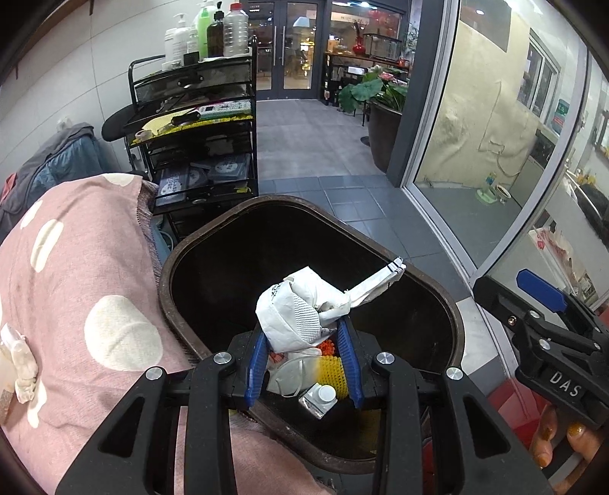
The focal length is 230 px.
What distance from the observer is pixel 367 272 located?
27.5cm

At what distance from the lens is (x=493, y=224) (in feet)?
4.02

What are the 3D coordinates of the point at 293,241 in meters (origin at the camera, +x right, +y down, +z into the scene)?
(-0.017, -0.020, 0.326)

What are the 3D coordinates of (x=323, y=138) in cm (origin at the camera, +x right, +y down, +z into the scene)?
(18.7, -125.7, 228.6)

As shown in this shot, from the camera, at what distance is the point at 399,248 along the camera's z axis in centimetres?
113.7

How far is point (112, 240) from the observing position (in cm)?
17.7

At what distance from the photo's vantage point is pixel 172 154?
592 millimetres

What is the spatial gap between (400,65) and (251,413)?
464.8 cm

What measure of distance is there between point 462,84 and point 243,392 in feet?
5.34

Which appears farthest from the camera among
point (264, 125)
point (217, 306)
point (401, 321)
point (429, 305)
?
point (264, 125)

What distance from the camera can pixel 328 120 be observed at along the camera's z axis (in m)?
2.73

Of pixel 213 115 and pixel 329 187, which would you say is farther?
pixel 329 187

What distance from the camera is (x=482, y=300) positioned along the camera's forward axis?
110 millimetres

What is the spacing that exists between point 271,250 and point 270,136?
7.623ft

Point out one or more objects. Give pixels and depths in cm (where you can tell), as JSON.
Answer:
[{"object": "black mesh cart", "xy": [198, 152]}, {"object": "glass sliding door", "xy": [476, 152]}, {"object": "crumpled white paper bag", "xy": [301, 305], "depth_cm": 10.0}, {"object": "brown trash bin", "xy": [168, 274], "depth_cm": 20.2}, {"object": "large potted plant", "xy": [385, 130], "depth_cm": 155.8}]

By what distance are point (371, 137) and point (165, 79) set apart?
1768mm

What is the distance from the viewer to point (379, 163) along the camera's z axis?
1867 mm

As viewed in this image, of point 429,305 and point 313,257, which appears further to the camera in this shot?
point 313,257
